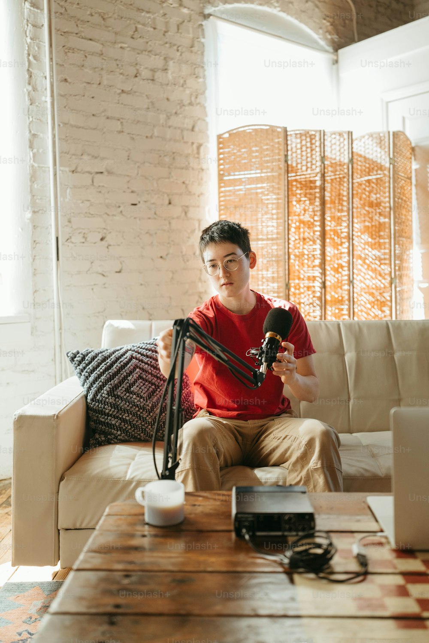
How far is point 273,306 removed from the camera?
1.99 meters

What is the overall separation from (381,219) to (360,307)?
57 cm

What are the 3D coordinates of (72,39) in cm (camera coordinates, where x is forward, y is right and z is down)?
(295, -79, -157)

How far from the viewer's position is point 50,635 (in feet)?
2.47

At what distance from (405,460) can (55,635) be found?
632mm

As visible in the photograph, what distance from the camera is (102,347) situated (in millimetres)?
2346

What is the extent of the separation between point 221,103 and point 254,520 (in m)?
3.19

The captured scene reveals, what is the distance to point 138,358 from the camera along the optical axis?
2.09 m

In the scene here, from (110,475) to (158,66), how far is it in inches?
101

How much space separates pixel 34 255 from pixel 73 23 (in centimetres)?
131

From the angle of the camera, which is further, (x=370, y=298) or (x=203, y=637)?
(x=370, y=298)

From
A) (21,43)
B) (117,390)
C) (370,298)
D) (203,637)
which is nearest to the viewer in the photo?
(203,637)

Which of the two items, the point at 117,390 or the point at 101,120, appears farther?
the point at 101,120

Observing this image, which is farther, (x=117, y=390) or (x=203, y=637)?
(x=117, y=390)

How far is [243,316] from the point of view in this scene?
194cm

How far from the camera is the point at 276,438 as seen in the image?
176 centimetres

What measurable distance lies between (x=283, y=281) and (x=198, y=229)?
0.67 metres

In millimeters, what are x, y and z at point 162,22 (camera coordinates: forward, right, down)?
(3275, -320, -1846)

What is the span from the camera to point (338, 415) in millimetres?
2207

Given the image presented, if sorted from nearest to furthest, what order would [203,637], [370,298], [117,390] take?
[203,637] < [117,390] < [370,298]

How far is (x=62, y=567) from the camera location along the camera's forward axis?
172 centimetres

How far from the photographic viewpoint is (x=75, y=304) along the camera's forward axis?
3035mm

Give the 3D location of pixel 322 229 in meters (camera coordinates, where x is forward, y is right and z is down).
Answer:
(3.30, 0.67, -0.57)
